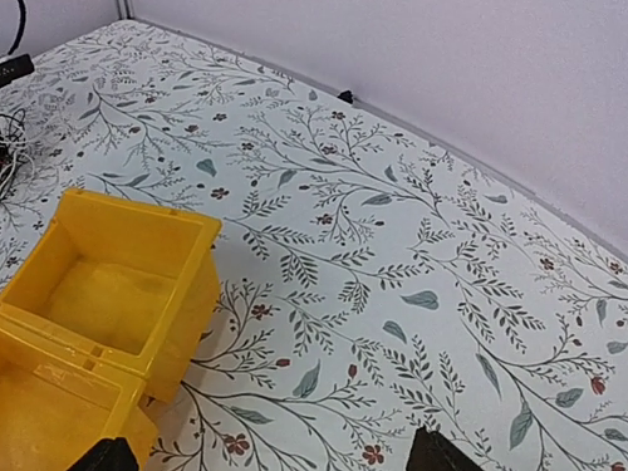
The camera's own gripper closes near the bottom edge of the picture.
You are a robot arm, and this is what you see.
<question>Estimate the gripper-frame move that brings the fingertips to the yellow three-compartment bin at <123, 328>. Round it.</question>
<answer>left: 0.11 m; down: 0.11 m; forward: 0.20 m</answer>
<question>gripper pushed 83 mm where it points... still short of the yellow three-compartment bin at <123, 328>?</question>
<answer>yes</answer>
